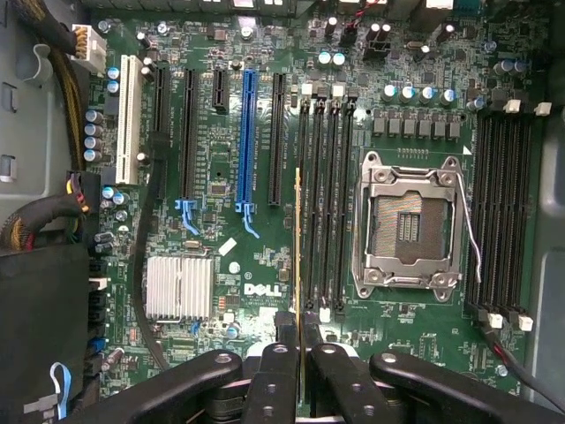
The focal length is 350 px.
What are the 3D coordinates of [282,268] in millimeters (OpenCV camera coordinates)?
(1, 37, 247)

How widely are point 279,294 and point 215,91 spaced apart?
14.8cm

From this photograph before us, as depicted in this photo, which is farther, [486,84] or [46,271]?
[486,84]

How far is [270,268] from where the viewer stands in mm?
248

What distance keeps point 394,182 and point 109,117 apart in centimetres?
20.5

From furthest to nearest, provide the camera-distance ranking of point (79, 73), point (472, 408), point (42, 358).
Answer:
point (79, 73), point (42, 358), point (472, 408)

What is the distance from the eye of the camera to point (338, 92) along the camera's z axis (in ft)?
0.737

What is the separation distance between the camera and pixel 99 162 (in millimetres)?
245

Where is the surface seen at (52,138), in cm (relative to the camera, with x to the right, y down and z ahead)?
(-14.8, -5.0, 22.2)

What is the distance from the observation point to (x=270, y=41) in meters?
0.243

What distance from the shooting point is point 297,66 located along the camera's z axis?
24.3 centimetres

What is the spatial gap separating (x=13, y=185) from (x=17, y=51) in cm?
7.4

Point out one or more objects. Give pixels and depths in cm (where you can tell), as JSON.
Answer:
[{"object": "silver heatsink", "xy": [180, 287], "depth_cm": 24.2}, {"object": "ram", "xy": [297, 238]}, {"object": "motherboard", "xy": [265, 265], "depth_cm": 24.8}, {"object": "black cable", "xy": [139, 265]}, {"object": "CPU socket", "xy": [408, 222], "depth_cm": 24.3}]

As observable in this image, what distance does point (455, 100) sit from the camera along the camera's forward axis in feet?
0.796

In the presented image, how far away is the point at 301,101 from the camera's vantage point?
23.4 cm

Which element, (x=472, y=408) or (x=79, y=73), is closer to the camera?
(x=472, y=408)

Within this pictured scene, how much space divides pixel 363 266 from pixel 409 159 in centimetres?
8.2

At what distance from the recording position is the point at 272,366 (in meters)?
0.098
